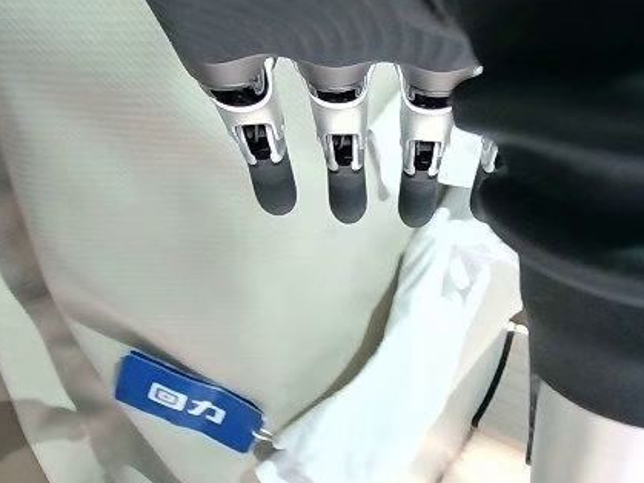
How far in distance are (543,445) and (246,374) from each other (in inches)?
10.79

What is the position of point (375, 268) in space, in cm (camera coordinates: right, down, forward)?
(3.8, 1.9, 33.4)

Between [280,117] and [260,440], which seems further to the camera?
[260,440]

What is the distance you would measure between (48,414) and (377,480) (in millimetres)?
257

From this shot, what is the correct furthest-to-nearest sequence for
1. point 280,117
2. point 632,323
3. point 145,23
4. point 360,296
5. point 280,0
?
point 360,296, point 145,23, point 280,117, point 280,0, point 632,323

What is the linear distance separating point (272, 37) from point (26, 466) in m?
0.426

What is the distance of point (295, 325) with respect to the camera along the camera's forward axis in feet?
1.023

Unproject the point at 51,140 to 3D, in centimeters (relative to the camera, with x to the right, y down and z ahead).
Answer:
(-13.0, -4.7, 26.3)

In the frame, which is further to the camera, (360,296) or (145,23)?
(360,296)

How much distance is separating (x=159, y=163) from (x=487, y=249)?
0.803ft

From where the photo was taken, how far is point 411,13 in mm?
71

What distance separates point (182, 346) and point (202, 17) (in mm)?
254

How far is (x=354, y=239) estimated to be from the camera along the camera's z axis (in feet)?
1.028

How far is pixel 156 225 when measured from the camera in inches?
10.86

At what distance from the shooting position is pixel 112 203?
27.3 centimetres

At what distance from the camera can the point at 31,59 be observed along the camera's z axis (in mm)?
245

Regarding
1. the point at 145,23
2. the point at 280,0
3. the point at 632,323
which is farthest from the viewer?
the point at 145,23

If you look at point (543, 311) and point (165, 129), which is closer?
point (543, 311)

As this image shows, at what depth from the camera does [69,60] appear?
0.242 m

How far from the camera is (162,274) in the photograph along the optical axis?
0.289 metres

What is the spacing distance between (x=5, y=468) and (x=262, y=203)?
358 mm

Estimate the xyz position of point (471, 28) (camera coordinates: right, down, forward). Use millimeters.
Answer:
(18, -25, 61)

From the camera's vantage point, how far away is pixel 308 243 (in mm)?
294
